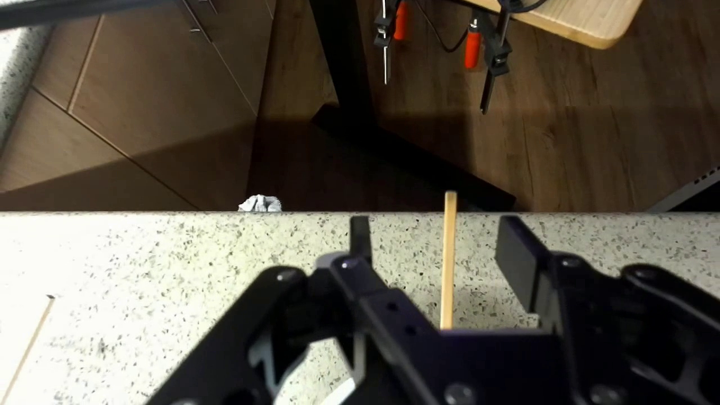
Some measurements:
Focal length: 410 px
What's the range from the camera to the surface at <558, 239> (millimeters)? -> 339 mm.
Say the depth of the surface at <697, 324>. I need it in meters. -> 0.100 m.
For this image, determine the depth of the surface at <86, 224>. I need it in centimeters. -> 38.8 cm.
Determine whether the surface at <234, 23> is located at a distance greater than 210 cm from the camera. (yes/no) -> No.
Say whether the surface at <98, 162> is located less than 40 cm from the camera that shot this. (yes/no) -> No.
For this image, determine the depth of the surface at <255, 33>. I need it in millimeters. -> 1306 mm.
